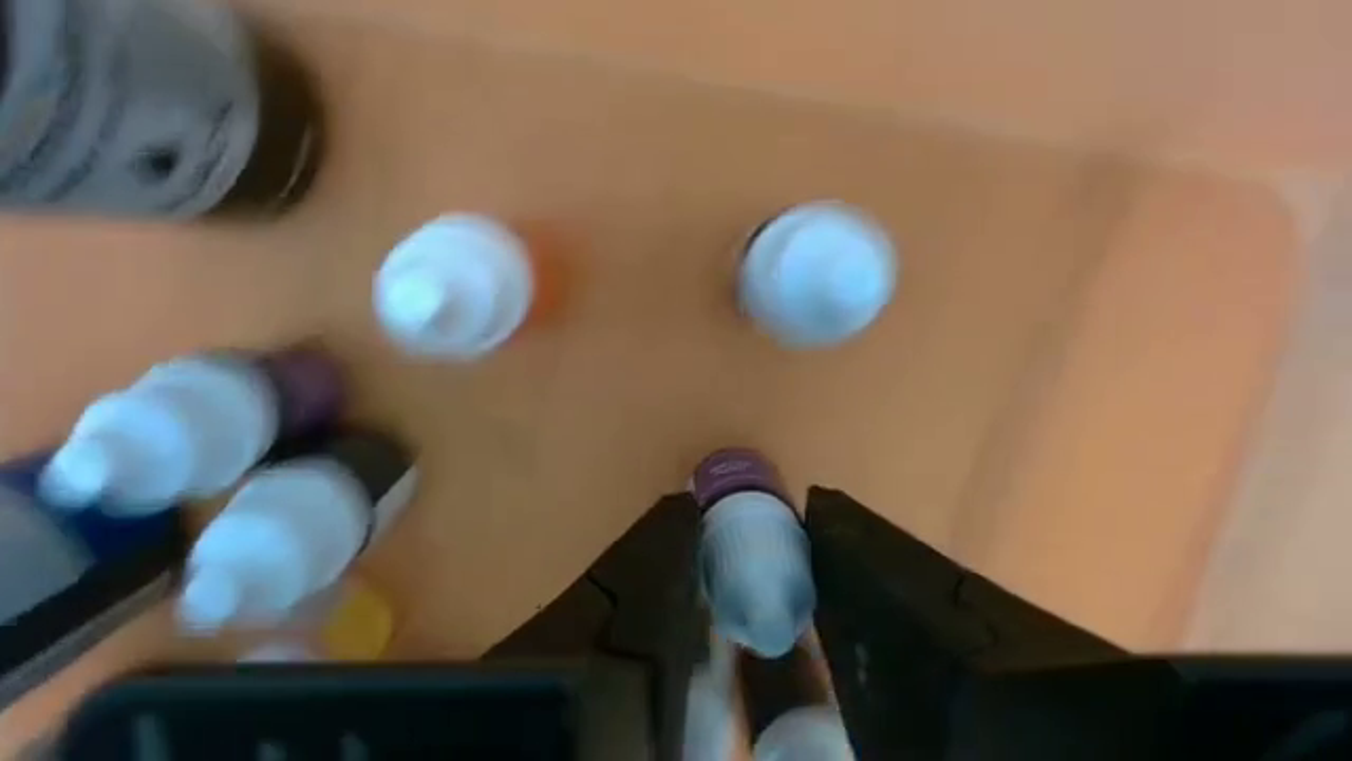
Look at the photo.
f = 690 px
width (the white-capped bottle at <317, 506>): 1.9 cm
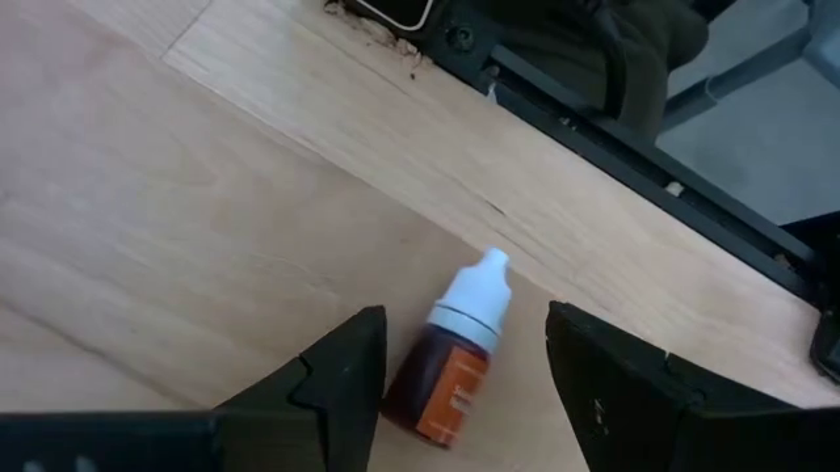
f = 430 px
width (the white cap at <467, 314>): 1.6 cm
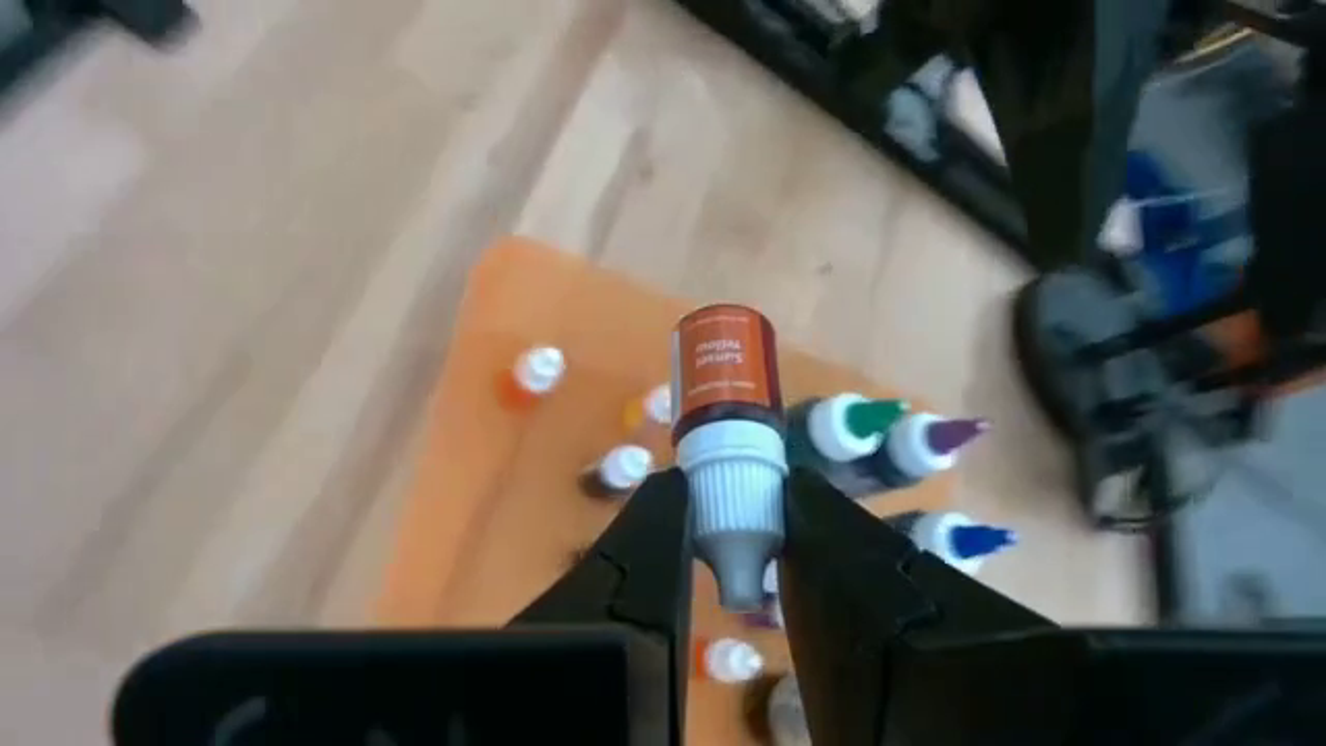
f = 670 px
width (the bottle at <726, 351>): 1.5 cm
